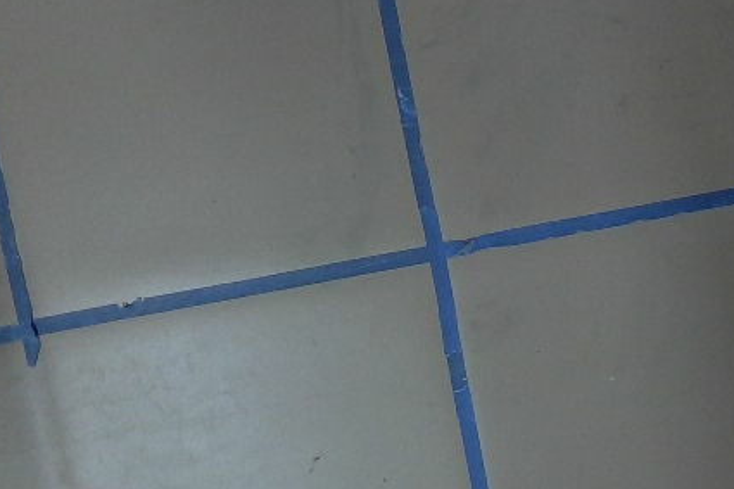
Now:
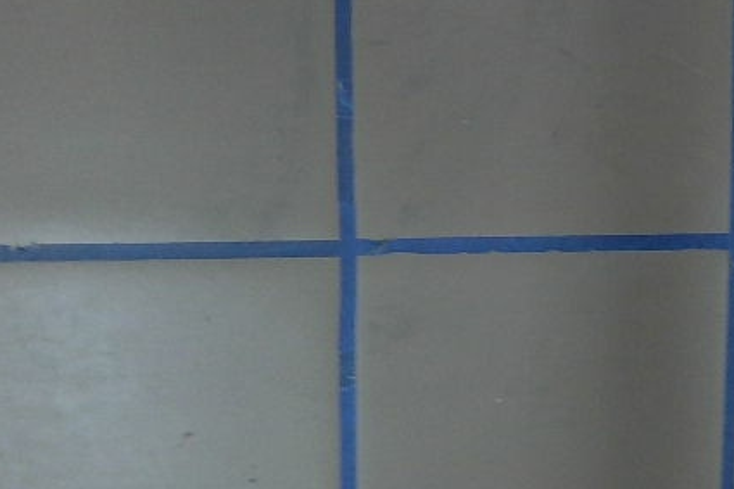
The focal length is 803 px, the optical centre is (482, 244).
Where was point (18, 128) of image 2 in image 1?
[107, 193]
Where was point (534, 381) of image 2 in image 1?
[643, 353]
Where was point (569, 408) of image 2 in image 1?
[683, 375]
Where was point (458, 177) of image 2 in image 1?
[532, 163]
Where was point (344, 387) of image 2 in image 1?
[456, 390]
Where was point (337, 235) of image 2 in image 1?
[424, 242]
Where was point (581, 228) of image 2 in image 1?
[664, 193]
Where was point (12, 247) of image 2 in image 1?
[122, 307]
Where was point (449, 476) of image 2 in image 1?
[575, 460]
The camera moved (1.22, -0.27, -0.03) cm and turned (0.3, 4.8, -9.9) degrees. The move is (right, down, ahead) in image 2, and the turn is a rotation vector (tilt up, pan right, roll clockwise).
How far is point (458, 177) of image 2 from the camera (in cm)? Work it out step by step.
Match in image 1: (532, 163)
Lens distortion: small
Without the rotation = (532, 163) rotated by (-0.3, -4.8, 9.9) degrees = (478, 171)
Shift in x = 478 - 458 = 20 px
Pixels from centre = 478 - 482 = -4 px
Depth = (focal length · move right - pixels from centre · move ahead) / shift = (803 · 1.22 - (-4) · (-0.03)) / 20 = (979.66 - 0.12) / 20 = 979.54 / 20 = 49.0 cm
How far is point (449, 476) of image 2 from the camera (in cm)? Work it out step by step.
Match in image 1: (575, 460)
Lens distortion: small
Without the rotation = (575, 460) rotated by (-0.3, -4.8, 9.9) degrees = (469, 471)
Shift in x = 469 - 449 = 20 px
Pixels from centre = 469 - 482 = -13 px
Depth = (focal length · move right - pixels from centre · move ahead) / shift = (803 · 1.22 - (-13) · (-0.03)) / 20 = (979.66 - 0.39) / 20 = 979.27 / 20 = 49.0 cm
